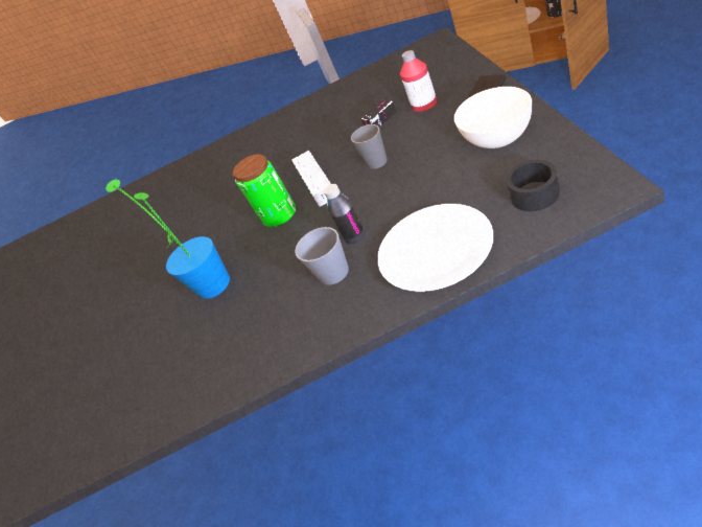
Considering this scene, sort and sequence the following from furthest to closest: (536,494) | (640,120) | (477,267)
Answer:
(640,120) > (536,494) > (477,267)

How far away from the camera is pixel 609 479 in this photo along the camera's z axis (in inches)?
53.88

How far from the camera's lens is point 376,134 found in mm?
1300

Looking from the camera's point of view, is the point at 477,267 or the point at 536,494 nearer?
the point at 477,267

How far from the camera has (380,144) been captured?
132.2 centimetres

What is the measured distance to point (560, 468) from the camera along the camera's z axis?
1.43 metres

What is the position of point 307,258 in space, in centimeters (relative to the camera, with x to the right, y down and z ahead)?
(-8.4, -1.0, 114.5)

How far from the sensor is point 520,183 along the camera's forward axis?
111.9 centimetres

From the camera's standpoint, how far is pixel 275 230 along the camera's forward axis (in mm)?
1339

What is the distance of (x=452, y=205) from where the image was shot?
44.83 inches

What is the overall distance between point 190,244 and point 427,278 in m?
0.53

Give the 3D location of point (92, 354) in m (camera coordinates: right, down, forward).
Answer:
(-0.550, 0.195, 1.276)

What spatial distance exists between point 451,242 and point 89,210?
1.18m

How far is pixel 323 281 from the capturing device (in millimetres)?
1141

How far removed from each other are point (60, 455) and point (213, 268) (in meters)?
0.44

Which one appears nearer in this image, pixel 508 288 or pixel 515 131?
pixel 515 131

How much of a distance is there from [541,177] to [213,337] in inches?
28.44
